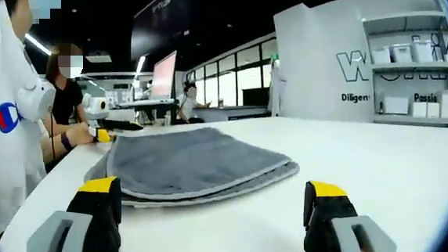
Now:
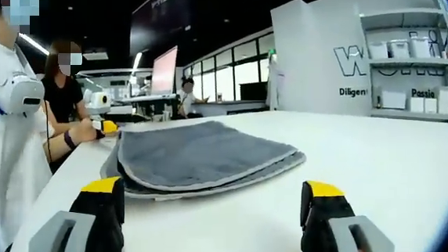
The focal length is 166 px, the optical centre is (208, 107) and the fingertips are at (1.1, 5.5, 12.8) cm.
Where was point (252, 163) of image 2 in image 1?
[239, 174]
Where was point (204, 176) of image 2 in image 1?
[186, 186]
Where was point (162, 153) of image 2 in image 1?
[150, 160]
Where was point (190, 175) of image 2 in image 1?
[172, 184]
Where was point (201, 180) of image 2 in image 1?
[183, 190]
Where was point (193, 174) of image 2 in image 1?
[177, 183]
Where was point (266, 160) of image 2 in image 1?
[256, 171]
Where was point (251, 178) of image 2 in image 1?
[236, 189]
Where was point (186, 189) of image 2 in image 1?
[165, 198]
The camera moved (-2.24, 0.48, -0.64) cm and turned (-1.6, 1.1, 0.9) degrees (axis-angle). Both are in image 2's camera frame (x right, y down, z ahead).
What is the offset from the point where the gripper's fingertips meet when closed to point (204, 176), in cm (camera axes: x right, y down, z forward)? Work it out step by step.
In image 1: (186, 186)
Lens distortion: small
With the camera's turn undone = (186, 186) rotated by (1.6, -1.1, -0.9) degrees = (184, 181)
Shift in x = 184 - 204 = -20 px
Pixels from centre = 184 - 208 = -24 px
Depth = (focal length × move right - pixels from centre × move ahead) / shift = (166 × (-2.24) - (-24) × (-0.64)) / (-20) = (-371.84 - 15.36) / (-20) = -387.2 / (-20) = 19.4 cm
Right of the camera ≈ -0.6 cm
Down from the camera ≈ 8.5 cm
Offset = (right, down, depth) - fingertips = (-0.6, 8.5, 19.4) - (1.1, 5.5, 12.8) = (-1.7, 3.0, 6.6) cm
If I closed now, would that point be between the fingertips? no
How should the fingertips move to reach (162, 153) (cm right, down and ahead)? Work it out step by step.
In image 1: (150, 160)
Lens distortion: too large to triangulate
Depth ≈ 28.4 cm
Right of the camera ≈ -8.3 cm
Down from the camera ≈ 8.3 cm
Offset = (right, down, depth) - fingertips = (-8.3, 8.3, 28.4) - (1.1, 5.5, 12.8) = (-9.4, 2.8, 15.6) cm
If I closed now, would that point be between the fingertips? no
